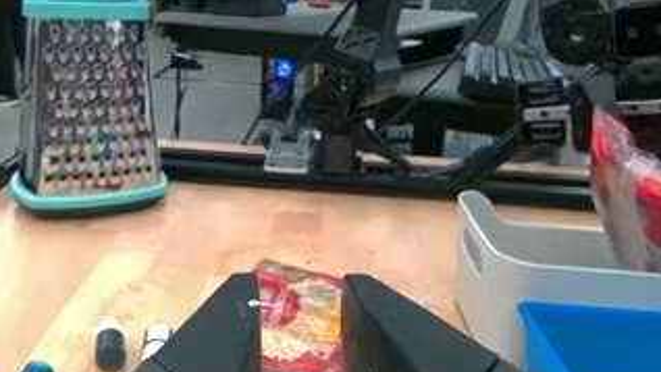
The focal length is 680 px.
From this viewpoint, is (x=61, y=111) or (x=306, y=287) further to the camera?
(x=61, y=111)

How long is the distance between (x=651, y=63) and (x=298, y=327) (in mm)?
330

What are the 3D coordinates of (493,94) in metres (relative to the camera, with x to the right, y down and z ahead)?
(0.222, -0.128, 0.977)

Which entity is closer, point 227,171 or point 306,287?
point 306,287

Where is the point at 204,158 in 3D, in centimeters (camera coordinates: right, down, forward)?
(-15.3, -3.2, 79.9)

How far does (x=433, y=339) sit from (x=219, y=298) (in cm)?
3.0

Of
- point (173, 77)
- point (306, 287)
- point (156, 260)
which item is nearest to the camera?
point (306, 287)

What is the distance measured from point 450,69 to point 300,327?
0.71 meters

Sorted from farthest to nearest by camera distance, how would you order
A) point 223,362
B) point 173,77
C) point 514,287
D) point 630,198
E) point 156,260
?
point 173,77, point 156,260, point 630,198, point 514,287, point 223,362

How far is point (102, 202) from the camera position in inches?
24.71

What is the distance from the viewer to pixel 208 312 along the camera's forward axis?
8.8cm

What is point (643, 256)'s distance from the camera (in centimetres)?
46.1

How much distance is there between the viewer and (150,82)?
0.65 meters

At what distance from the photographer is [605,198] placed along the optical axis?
0.49m

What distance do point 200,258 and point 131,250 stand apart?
0.203 feet

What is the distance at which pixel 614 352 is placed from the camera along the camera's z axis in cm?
42.2

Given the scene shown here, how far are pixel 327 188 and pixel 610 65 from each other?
0.32 metres

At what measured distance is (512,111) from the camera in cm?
97.6

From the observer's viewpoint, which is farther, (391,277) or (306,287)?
(391,277)

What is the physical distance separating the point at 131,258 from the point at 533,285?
0.32 meters

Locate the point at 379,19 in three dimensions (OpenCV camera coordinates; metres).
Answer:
(0.048, -0.175, 0.720)

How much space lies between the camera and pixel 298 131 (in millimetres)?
868

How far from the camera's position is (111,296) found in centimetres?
49.6
